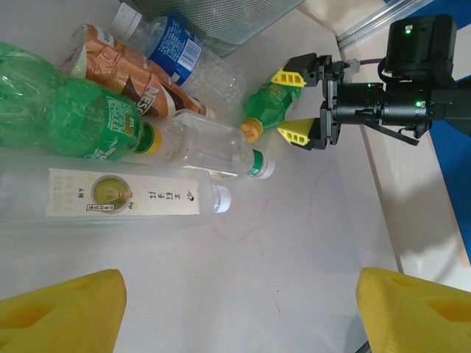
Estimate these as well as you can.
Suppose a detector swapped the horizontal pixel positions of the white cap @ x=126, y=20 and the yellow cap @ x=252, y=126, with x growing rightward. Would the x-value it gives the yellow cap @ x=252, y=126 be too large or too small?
too small
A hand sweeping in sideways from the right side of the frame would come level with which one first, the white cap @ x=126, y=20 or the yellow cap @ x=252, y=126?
the yellow cap
